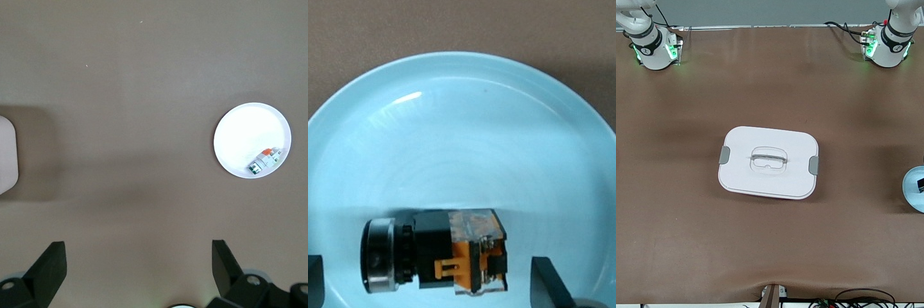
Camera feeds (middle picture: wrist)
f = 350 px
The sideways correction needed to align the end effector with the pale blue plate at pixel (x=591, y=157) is 8 centimeters right.
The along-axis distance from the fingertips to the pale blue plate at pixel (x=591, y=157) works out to 1 centimeter.
